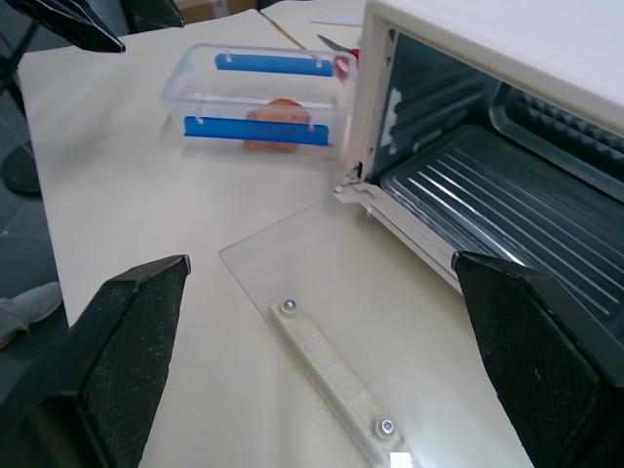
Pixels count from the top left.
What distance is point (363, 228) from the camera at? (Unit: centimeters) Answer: 36.2 cm
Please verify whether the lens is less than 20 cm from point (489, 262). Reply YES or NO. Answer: YES
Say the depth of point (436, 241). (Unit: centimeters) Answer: 30.6 cm
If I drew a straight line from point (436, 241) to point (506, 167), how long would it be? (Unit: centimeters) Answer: 12.2 cm
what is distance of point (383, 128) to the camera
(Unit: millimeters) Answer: 317 mm
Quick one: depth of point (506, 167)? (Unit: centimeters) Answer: 36.0 cm
